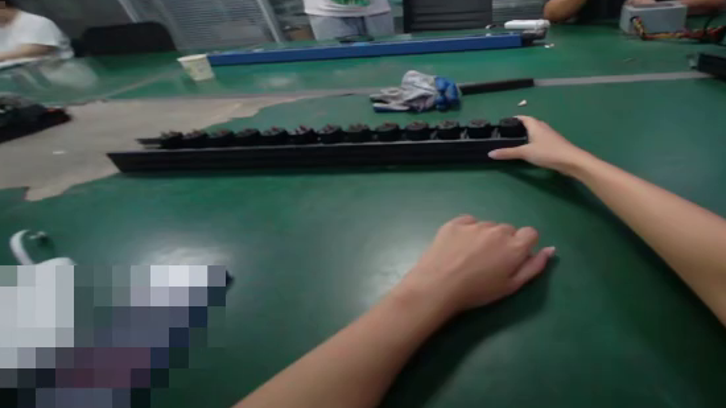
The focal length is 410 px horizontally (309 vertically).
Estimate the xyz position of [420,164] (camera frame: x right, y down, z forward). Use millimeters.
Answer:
(76, -70, 549)

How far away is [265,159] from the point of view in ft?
2.112

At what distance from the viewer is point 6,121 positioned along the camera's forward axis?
108.1 centimetres

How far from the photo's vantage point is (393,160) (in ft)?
1.855

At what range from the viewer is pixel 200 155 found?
2.250 feet

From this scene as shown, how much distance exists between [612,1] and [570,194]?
1387 mm

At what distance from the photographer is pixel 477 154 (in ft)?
1.693

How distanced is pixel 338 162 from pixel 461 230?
299 mm

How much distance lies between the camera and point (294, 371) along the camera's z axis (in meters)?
0.276

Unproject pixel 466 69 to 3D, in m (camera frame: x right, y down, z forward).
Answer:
(0.247, -0.438, 0.945)

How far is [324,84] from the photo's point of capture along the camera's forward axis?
1.048m

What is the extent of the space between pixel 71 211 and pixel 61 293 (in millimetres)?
251

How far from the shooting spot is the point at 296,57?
1.262 metres

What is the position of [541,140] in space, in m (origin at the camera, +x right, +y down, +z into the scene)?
(0.198, -0.093, 0.428)

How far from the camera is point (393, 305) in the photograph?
0.963ft
